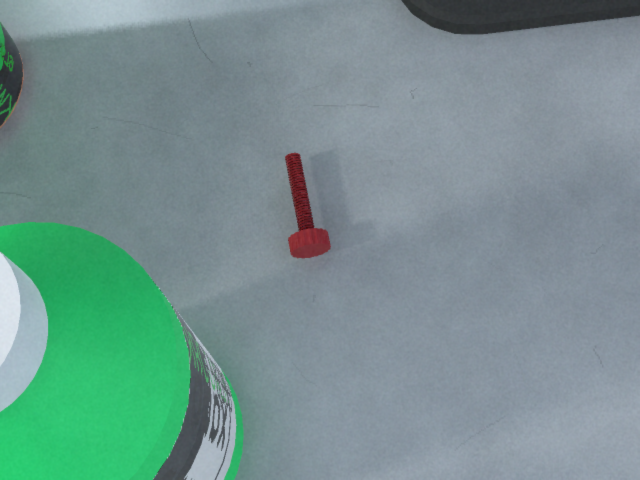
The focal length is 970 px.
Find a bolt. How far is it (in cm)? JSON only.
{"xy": [307, 233], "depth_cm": 27.9}
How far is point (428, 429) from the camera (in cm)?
27.0
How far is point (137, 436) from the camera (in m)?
0.18
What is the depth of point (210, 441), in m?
0.23
